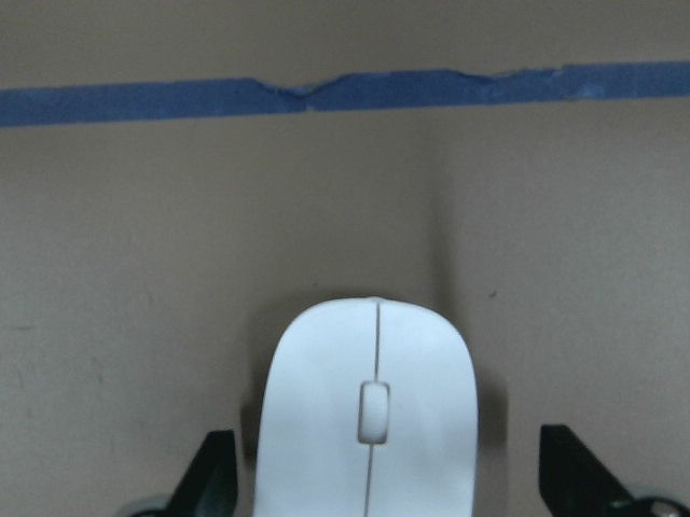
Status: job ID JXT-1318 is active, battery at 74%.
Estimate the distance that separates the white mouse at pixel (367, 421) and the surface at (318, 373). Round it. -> Estimated: 2 centimetres.
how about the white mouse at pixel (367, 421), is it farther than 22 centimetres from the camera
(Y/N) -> N
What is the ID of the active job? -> The active job's ID is JXT-1318.
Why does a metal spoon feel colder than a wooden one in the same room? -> Metal conducts heat away from your hand faster than wood does.
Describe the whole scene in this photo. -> A white computer mouse lies on a plain brownish-grey surface, between two dark gripper fingers at the bottom of the view. A strip of blue tape runs across the surface near the top.
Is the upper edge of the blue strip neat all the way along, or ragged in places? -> Ragged in places
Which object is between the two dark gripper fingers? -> The white computer mouse
